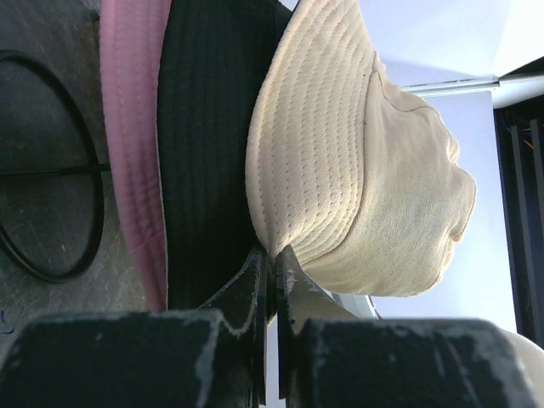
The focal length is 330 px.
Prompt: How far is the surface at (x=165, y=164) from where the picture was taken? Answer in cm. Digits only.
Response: 12

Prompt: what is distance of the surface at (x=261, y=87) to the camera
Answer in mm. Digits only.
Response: 140

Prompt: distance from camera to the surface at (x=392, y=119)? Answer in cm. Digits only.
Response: 19

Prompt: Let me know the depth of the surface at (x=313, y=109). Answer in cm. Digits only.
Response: 15

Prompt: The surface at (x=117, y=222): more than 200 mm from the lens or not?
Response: Yes.

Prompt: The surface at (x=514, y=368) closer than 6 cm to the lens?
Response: Yes.

